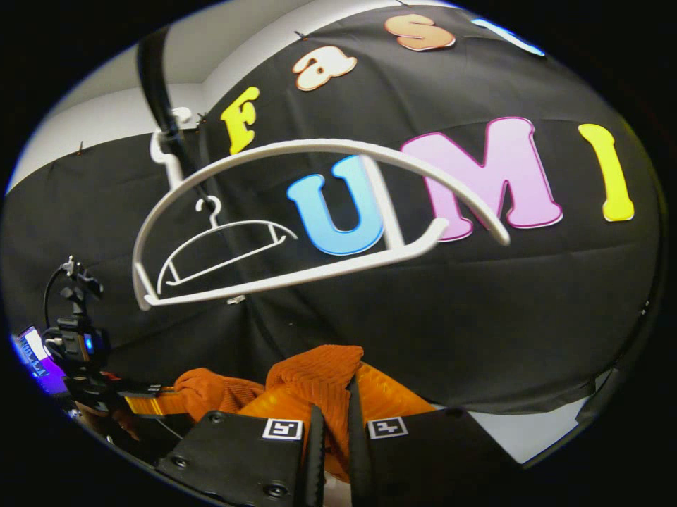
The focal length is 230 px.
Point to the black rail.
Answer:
(158, 91)

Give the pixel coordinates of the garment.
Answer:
[317,376]

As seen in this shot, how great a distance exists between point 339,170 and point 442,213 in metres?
0.289

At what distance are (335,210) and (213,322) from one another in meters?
0.743

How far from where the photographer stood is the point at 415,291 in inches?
22.12

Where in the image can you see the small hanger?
(221, 246)

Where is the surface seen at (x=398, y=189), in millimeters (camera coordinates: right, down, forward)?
(139, -168, 491)

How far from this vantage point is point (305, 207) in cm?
66.1

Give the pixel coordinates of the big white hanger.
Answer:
(302,212)

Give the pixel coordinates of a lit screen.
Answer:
(30, 353)

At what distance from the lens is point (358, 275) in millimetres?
638

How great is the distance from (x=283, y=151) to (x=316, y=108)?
58.5 centimetres

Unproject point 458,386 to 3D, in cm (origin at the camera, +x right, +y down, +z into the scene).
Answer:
(42.7, 52.7, 57.6)

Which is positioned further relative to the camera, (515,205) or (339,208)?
(339,208)

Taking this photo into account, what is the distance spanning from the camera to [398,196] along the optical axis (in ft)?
1.629

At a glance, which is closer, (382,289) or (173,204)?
(382,289)

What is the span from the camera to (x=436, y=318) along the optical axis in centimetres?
55.0

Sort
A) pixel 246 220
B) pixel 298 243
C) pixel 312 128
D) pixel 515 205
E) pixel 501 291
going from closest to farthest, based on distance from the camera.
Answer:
pixel 515 205
pixel 501 291
pixel 312 128
pixel 298 243
pixel 246 220

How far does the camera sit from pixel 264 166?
27.64 inches

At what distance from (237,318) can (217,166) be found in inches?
37.78

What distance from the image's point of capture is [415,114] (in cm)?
40.3

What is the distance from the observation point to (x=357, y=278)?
645 mm
